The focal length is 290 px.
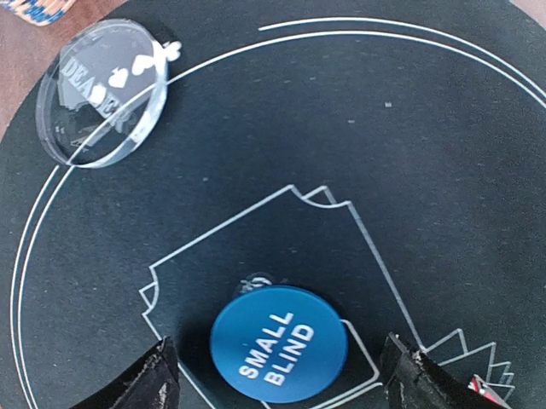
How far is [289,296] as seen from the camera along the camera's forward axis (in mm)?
92

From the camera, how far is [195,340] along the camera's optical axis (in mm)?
97

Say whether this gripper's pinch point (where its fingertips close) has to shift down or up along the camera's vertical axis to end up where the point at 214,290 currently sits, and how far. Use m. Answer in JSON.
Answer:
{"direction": "up", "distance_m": 0.024}

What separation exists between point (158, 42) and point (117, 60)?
1.8 cm

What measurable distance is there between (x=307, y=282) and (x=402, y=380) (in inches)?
1.86

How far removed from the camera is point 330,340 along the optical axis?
0.300 feet

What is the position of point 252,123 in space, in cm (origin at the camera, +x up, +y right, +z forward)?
(2.6, -0.8, 9.5)

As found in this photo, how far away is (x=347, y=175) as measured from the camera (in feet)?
0.31

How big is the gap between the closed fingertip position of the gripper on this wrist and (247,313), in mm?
20

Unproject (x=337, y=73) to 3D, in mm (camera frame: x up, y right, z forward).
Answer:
(46, 21, 94)

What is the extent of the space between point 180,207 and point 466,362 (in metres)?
0.14

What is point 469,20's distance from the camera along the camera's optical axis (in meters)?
0.09

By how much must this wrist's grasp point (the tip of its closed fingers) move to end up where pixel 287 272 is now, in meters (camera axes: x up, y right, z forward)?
(0.031, 0.002, 0.003)

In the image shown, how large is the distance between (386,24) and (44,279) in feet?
0.59

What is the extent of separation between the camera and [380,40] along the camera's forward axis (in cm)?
9.4

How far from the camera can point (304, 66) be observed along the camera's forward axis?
0.311 feet

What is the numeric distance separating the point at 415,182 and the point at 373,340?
0.196ft

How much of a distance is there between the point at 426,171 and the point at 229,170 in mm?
69

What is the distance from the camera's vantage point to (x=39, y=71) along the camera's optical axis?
99 millimetres

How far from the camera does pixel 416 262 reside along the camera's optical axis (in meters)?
0.10

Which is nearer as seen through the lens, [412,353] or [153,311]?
[412,353]

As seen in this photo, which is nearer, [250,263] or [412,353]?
[412,353]

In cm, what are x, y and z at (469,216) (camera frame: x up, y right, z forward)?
(-0.6, 7.4, 9.4)

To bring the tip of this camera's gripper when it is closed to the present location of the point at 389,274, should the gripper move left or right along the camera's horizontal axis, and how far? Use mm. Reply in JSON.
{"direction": "right", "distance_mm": 38}
